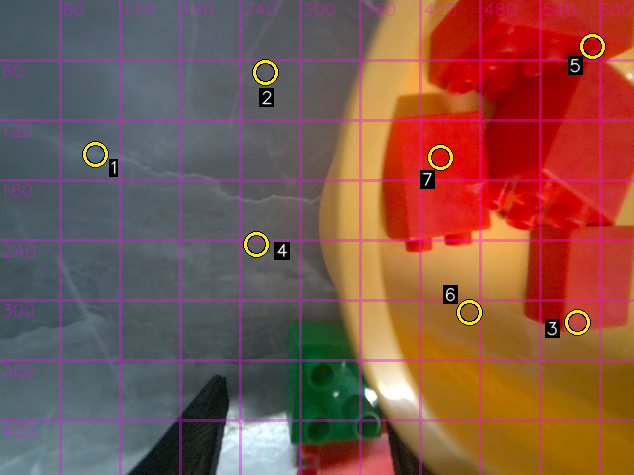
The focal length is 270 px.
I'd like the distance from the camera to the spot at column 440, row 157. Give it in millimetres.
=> 89
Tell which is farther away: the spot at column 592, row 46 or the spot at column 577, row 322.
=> spot at column 577, row 322
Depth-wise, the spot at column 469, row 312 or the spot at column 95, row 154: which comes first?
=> spot at column 95, row 154
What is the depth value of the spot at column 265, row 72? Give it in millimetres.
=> 95
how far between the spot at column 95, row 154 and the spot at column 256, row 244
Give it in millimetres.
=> 59
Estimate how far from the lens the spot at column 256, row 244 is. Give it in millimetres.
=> 98
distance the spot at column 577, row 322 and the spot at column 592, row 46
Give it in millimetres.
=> 90
